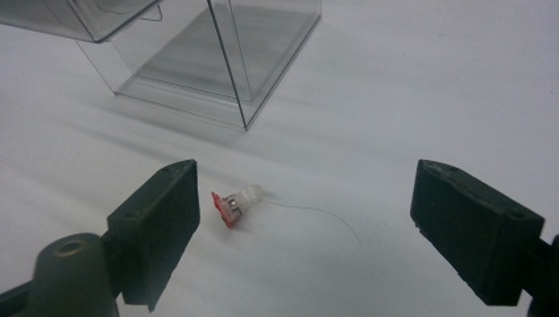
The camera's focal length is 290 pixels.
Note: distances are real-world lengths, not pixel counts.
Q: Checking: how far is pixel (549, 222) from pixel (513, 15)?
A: Approximately 24.3 cm.
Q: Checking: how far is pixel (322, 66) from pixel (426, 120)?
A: Approximately 11.0 cm.
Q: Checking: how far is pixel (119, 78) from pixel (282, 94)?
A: Approximately 17.6 cm.
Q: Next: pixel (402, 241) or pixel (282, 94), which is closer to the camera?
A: Pixel (402, 241).
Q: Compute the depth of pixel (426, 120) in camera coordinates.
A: Approximately 22.3 cm.
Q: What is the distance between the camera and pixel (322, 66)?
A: Approximately 27.9 cm.
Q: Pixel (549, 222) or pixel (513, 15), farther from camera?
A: Pixel (513, 15).
